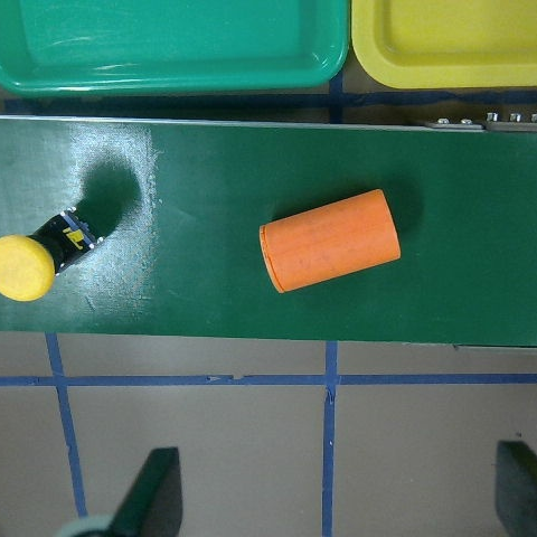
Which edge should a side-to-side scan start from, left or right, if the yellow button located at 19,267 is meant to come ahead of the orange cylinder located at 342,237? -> left
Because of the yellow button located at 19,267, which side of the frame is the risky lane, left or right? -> left
